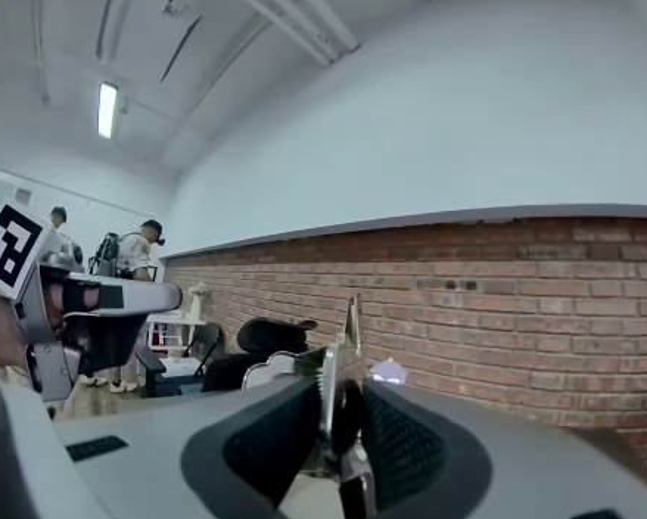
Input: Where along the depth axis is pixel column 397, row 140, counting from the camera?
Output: 83.0 centimetres.
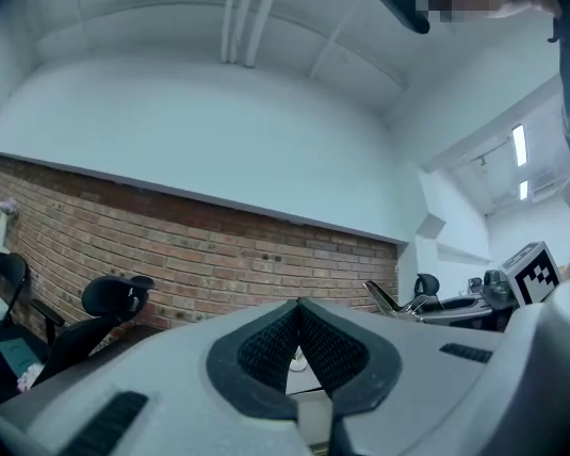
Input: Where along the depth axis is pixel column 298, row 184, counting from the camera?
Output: 88.4 centimetres.
